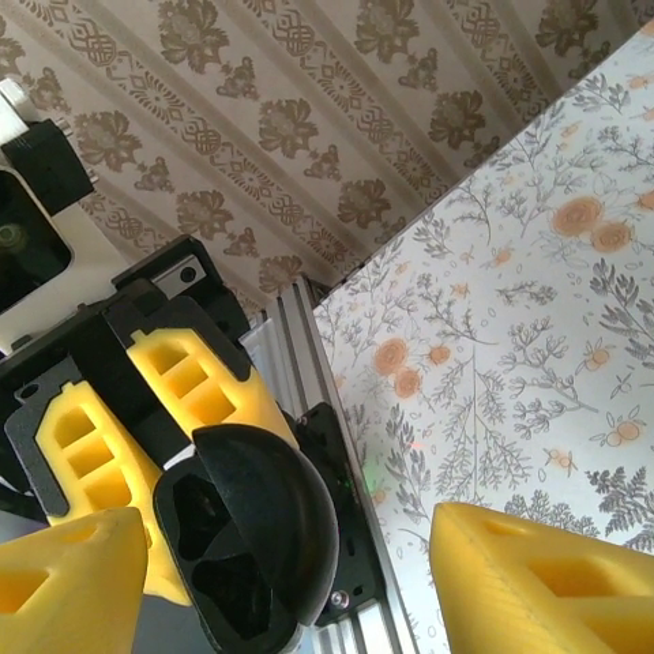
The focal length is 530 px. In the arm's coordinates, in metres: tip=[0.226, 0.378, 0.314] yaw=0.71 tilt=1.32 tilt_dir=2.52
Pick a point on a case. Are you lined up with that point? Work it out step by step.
Case: pixel (251, 544)
Where the gripper would land if it went straight down: (332, 549)
Offset right in the image ~ -0.014 m
Offset up in the image ~ 0.003 m
Image right, in the arm's axes = (cos(yaw), sin(yaw)) = (cos(0.71), sin(0.71)) = (0.758, 0.652)
Image up, in the arm's axes = (-sin(yaw), cos(yaw)) = (-0.652, 0.758)
Move = offset right * image right + offset up * image up = -0.014 * (0.758, 0.652) + 0.003 * (-0.652, 0.758) = (-0.013, -0.007) m
Goal = tip + move = (0.226, 0.378) + (-0.013, -0.007) = (0.213, 0.371) m
Length of the move = sqrt((-0.013)**2 + (-0.007)**2) = 0.015 m
Lined up (within 0.02 m)? 0.015 < 0.02, so yes
